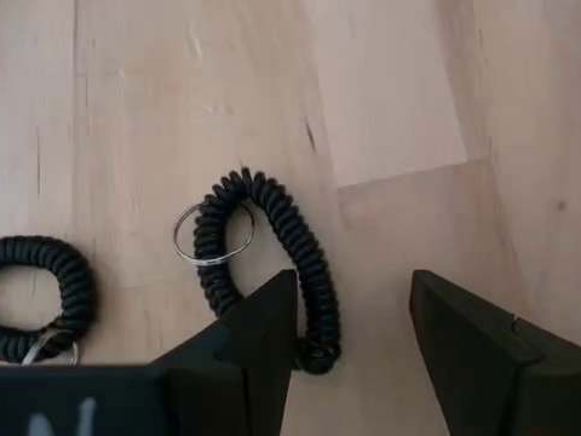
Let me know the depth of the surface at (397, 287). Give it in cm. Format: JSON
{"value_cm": 10.3}
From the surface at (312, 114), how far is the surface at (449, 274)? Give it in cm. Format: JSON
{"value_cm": 6.2}
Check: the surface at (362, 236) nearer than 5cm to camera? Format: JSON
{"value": false}
